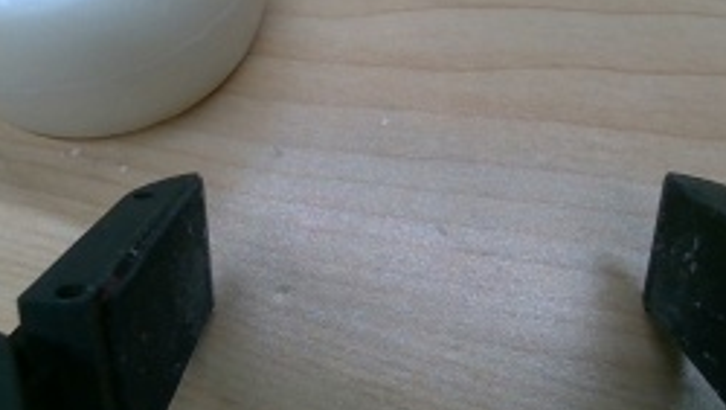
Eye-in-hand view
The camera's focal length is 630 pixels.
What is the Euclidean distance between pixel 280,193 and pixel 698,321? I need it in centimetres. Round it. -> 7 cm
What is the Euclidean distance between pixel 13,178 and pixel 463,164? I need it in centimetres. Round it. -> 8 cm
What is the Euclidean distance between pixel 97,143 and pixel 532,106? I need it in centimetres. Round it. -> 8 cm
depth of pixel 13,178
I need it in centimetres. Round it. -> 12 cm
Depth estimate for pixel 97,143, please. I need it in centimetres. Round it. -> 12 cm
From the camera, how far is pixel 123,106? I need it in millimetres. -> 108 mm
